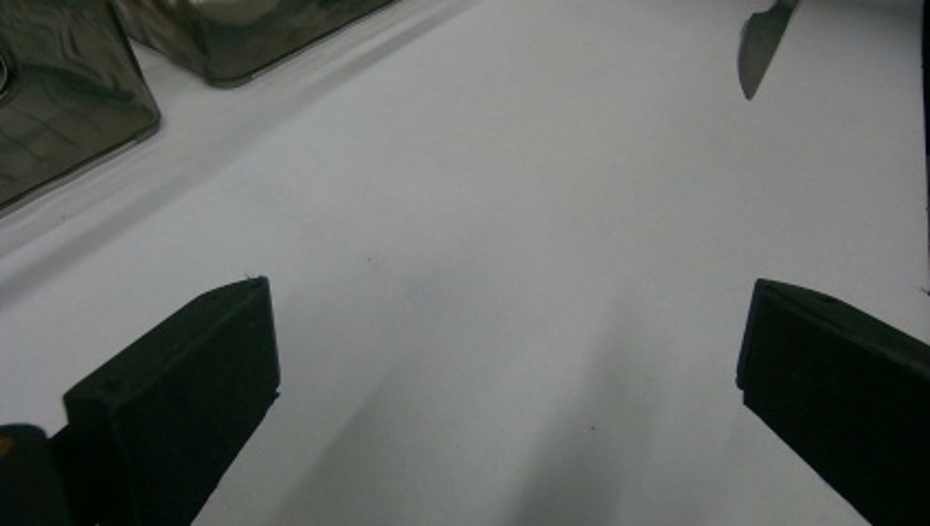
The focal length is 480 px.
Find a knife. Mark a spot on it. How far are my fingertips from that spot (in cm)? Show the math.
Where the fingertips would meet: pixel (505, 294), depth ~ 11.4 cm
Knife: pixel (766, 25), depth ~ 28.9 cm
Forward = object depth - fingertip depth = 28.9 - 11.4 = 17.5 cm
Right of the fingertips ~ 17.5 cm
Down from the fingertips ~ -15.3 cm
Distance = sqrt(forward**2 + right**2 + down**2) = sqrt(17.5**2 + 17.5**2 + (-15.3)**2) = 29.1 cm
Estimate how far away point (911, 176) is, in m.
0.212
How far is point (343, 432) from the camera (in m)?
0.118
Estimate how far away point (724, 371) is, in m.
0.141
